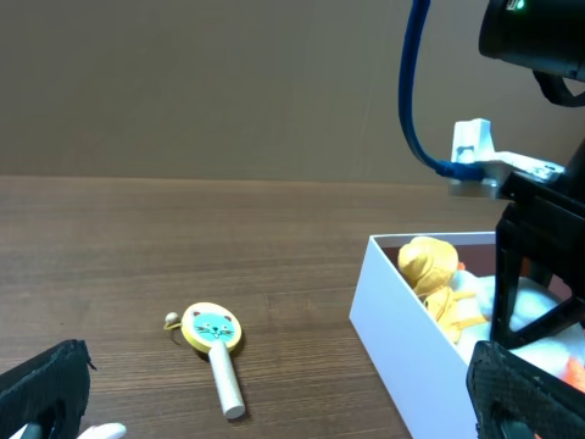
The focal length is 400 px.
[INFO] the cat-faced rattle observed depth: 30.9 centimetres
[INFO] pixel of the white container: (396, 329)
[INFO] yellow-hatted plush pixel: (433, 274)
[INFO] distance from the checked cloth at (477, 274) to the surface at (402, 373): no checked cloth visible
